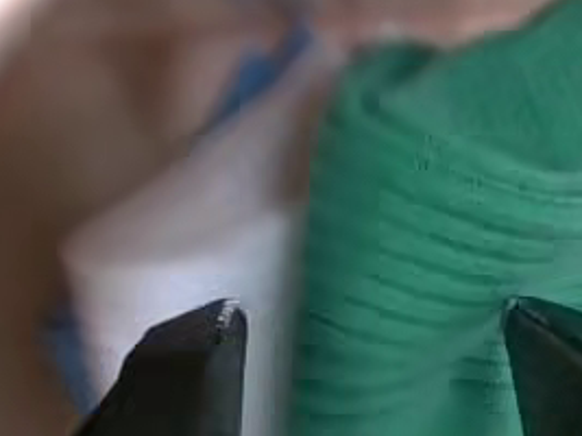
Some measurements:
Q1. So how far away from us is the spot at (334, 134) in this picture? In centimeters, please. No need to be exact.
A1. Approximately 10 centimeters.

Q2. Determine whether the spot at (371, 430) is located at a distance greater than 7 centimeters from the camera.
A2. Yes.

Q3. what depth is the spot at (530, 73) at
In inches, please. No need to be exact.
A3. About 4 inches from the camera.

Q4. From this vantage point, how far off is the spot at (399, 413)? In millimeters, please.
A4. Roughly 103 millimeters.

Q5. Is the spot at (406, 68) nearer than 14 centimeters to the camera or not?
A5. Yes.

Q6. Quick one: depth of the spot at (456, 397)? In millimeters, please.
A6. The camera is 105 millimeters from the spot at (456, 397).

